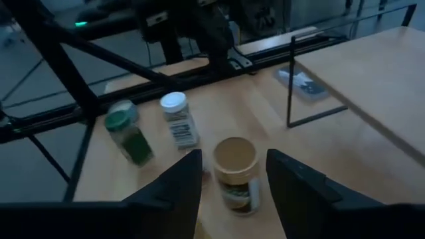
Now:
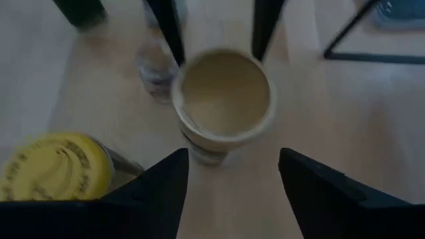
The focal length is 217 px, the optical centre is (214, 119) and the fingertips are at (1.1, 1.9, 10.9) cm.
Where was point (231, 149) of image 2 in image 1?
[248, 178]
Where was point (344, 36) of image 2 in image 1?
[289, 111]
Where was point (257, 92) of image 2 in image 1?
[249, 150]
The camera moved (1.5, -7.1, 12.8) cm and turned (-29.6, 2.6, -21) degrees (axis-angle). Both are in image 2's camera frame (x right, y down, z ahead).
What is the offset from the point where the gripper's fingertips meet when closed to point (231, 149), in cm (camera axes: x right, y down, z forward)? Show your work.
In image 1: (248, 178)
Lens distortion: small
Corrected for the turn = (248, 178) rotated by (29.6, -2.6, 21) degrees = (235, 72)
Disparity in y = 72 - 149 = -77 px
Pixels from centre = 72 - 119 = -47 px
Depth = (focal length · move down - pixels from centre · move ahead) / disparity = (217 · (-7.1) - (-47) · 12.8) / (-77) = (-1540.7 - (-601.6)) / (-77) = -939.1 / (-77) = 12.2 cm
Right of the camera = (x - centre x) · depth / focal length = (231 - 214) · 12.2 / 217 = 1.0 cm
Down from the camera = (y - centre y) · depth / focal length = (149 - 119) · 12.2 / 217 = 1.7 cm
From the fingertips = (right, down, depth) - fingertips = (1.0, 1.7, 12.2) - (1.1, 1.9, 10.9) = (-0.1, -0.2, 1.3) cm
Between the fingers? maybe
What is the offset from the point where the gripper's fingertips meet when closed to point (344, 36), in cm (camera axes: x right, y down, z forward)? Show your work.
In image 1: (289, 111)
Lens distortion: small
Corrected for the turn = (289, 111) rotated by (29.6, -2.6, 21) degrees = (307, 21)
Disparity in x = 307 - 344 = -37 px
Pixels from centre = 307 - 214 = 93 px
Depth = (focal length · move right - pixels from centre · move ahead) / disparity = (217 · 1.5 - 93 · 12.8) / (-37) = (325.5 - 1190.4) / (-37) = -864.9 / (-37) = 23.4 cm
Right of the camera ≈ 14.3 cm
Down from the camera ≈ -9.2 cm
From the fingertips = (right, down, depth) - fingertips = (14.3, -9.2, 23.4) - (1.1, 1.9, 10.9) = (13.2, -11.1, 12.5) cm
Between the fingers? no
